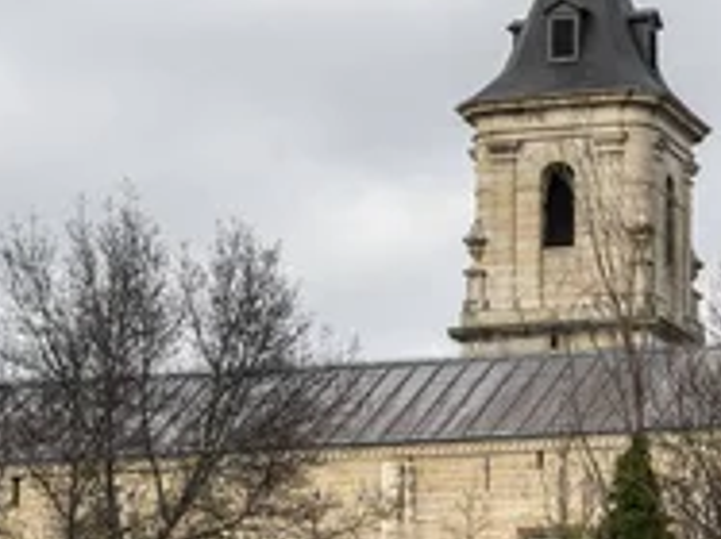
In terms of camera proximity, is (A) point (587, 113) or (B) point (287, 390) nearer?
(B) point (287, 390)

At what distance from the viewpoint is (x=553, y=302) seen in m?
78.0

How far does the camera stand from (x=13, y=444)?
5296 cm

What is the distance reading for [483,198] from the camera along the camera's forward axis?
7990 centimetres

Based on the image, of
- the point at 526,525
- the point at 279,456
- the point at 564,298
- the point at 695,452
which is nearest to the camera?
the point at 695,452

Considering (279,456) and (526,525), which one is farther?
(526,525)

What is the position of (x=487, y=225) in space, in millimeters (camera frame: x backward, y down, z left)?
(-79411, -1022, -2934)

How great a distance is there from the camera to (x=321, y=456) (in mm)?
61503

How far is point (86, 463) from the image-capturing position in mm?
49929

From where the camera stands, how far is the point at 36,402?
54.2 meters

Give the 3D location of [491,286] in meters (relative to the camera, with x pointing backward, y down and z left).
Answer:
(-78.87, 0.40, -3.00)

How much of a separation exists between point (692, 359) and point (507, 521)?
658 inches

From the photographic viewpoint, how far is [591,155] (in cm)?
7916

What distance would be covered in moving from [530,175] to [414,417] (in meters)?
15.5

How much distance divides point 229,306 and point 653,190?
27.1 meters

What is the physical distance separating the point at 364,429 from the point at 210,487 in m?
13.9

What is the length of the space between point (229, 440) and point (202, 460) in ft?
7.11

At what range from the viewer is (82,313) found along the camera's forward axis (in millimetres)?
51937

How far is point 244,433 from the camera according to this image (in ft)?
172

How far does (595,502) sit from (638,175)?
2555cm

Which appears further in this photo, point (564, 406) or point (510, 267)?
point (510, 267)

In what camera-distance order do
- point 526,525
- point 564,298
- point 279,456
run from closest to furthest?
point 279,456
point 526,525
point 564,298

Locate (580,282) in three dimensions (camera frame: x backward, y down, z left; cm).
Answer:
(-7699, 31, -492)
